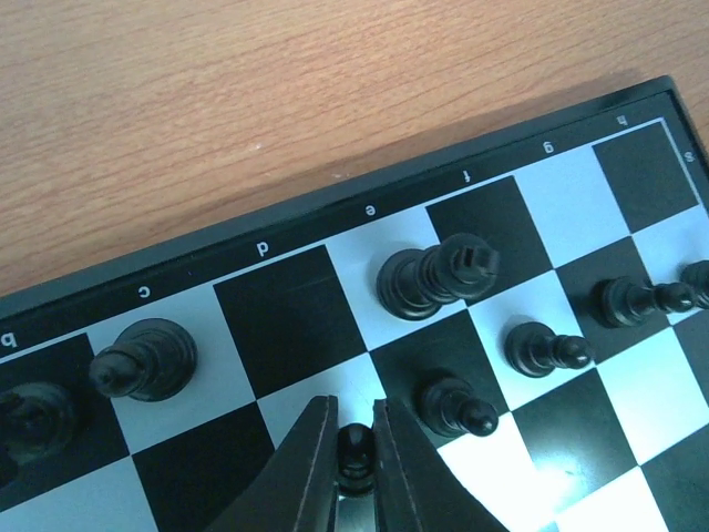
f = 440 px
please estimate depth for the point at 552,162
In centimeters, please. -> around 13.7 centimeters
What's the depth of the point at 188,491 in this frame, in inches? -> around 4.1 inches
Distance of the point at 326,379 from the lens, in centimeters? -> around 11.4 centimeters
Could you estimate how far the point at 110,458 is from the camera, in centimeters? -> around 10.2 centimeters
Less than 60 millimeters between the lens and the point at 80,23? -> no
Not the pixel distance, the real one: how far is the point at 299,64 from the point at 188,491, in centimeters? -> around 13.0 centimeters
